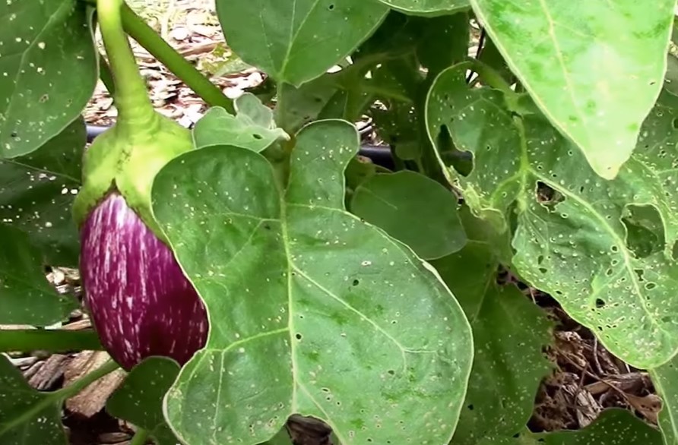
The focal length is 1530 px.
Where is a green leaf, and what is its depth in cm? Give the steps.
Location: (501, 364)
Edges: (493, 442), (511, 285)
Span in the image = √((511 - 493)² + (442 - 285)²) = 158 px
Physical span ≈ 11.8 cm
Depth = focal length × physical span / span in the image = 1530 × 11.8 / 158 = 114.3 cm
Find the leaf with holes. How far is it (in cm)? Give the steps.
Location: (411, 213)
Edges: (361, 185), (464, 240)
Span in the image = √((464 - 361)² + (240 - 185)²) = 117 px
Physical span ≈ 7.9 cm
Depth = focal length × physical span / span in the image = 1530 × 7.9 / 117 = 103.3 cm
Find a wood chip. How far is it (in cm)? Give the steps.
Location: (96, 388)
Edges: (85, 417), (96, 351)
Span in the image = √((96 - 85)² + (417 - 351)²) = 67 px
Physical span ≈ 6.5 cm
Depth = focal length × physical span / span in the image = 1530 × 6.5 / 67 = 148.4 cm
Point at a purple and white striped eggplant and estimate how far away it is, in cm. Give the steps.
Location: (137, 289)
Edges: (96, 207), (181, 364)
Span in the image = √((181 - 96)² + (364 - 207)²) = 179 px
Physical span ≈ 11.0 cm
Depth = focal length × physical span / span in the image = 1530 × 11.0 / 179 = 94.0 cm
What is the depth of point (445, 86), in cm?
98.4
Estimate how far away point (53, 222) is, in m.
1.180
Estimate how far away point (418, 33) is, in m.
1.114
